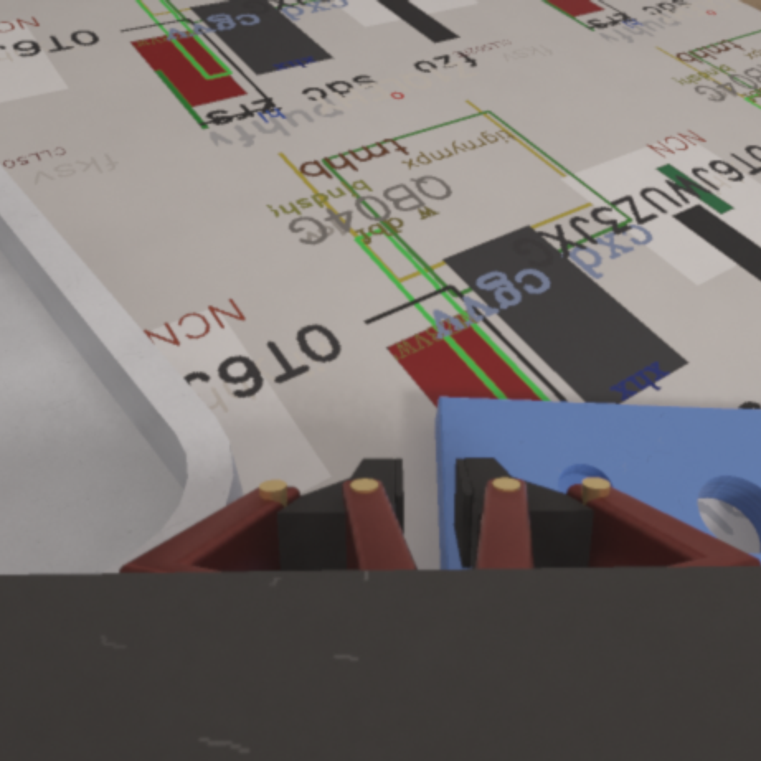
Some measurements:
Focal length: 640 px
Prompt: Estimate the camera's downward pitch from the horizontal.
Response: 51 deg.

